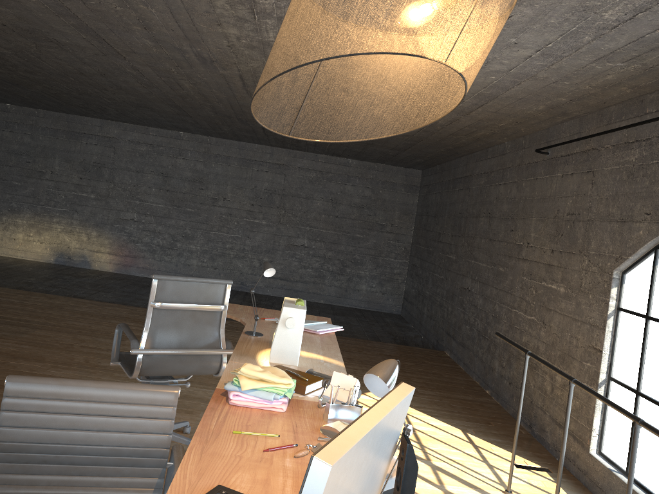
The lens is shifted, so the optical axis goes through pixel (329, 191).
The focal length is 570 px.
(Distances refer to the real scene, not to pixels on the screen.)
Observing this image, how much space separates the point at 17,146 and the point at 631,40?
9846mm

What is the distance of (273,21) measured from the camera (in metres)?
3.30

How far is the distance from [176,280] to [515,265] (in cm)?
343

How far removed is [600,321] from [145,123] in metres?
7.85

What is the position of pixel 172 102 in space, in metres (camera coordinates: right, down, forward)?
(-1.89, -1.08, 6.85)

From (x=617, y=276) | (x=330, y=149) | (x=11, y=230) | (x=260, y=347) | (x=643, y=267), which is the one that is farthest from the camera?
(x=643, y=267)

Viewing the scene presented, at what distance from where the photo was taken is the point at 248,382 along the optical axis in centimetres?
200

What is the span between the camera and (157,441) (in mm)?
1696

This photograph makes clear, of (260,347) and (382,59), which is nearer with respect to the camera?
(382,59)

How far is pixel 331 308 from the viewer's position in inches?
378

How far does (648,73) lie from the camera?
10.5 feet

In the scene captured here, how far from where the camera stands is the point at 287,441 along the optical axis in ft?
5.77

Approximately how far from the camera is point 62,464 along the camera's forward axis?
1.65 meters

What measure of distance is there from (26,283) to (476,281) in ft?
19.3

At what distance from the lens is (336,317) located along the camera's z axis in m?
8.79

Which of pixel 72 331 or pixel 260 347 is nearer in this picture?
pixel 260 347

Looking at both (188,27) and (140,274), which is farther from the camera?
(140,274)

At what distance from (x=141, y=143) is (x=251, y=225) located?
2395 mm

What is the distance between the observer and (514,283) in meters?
5.23

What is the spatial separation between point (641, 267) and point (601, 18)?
2532 cm

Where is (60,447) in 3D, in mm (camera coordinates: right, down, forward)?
(-770, 733, 1629)

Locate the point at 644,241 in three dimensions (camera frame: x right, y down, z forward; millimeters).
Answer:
(1881, 297, 3391)

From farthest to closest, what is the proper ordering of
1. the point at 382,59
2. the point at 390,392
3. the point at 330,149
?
the point at 330,149, the point at 382,59, the point at 390,392
